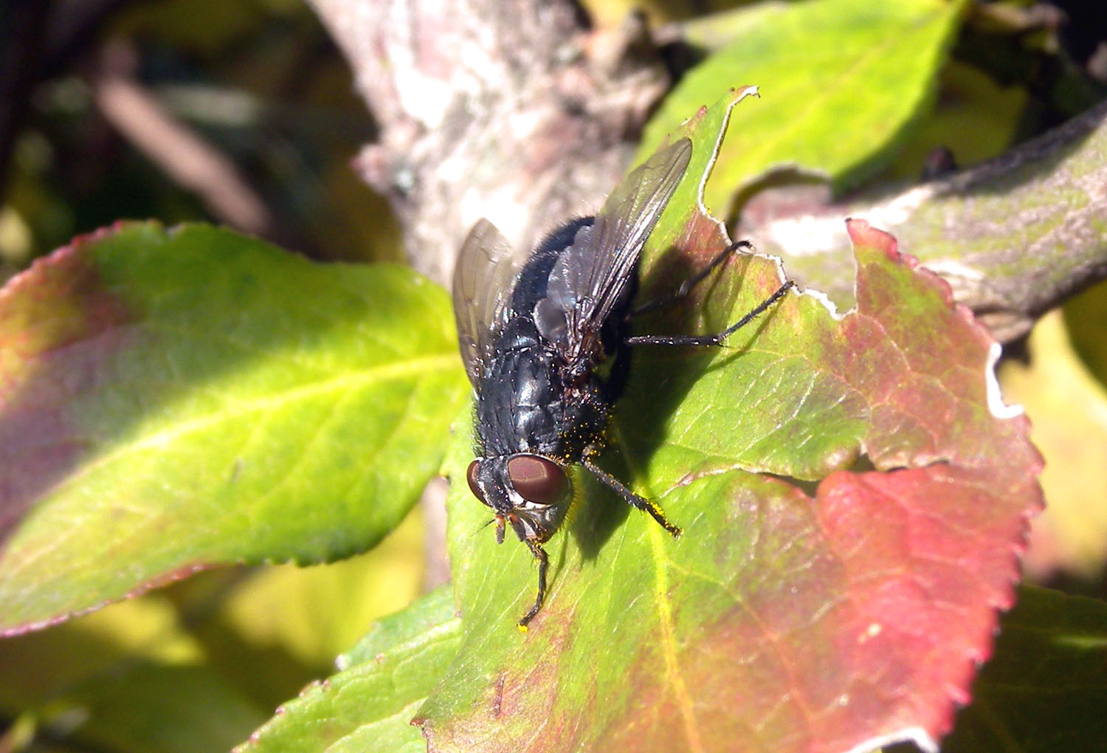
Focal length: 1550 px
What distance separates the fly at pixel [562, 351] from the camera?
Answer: 4.7 centimetres.
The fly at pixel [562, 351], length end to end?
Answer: 1.5 centimetres.
